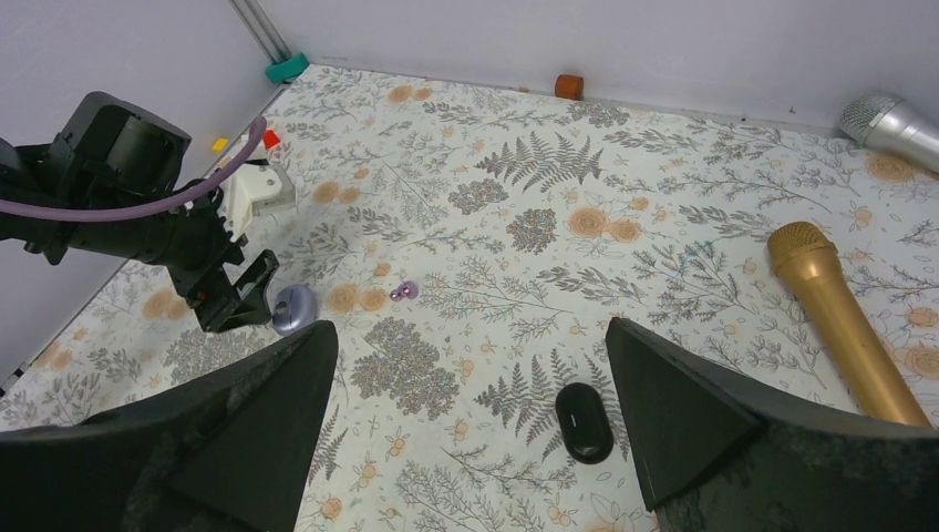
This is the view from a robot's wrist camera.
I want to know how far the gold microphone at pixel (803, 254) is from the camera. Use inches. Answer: Approximately 15.6 in
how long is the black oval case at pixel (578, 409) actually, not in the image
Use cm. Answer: Approximately 6.3 cm
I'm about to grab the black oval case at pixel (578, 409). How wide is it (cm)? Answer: Approximately 3.8 cm
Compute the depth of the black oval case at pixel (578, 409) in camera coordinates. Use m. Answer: Approximately 0.396 m
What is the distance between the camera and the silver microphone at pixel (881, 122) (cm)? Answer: Approximately 44.7 cm
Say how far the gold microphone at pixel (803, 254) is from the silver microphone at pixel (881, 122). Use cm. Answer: Approximately 17.5 cm
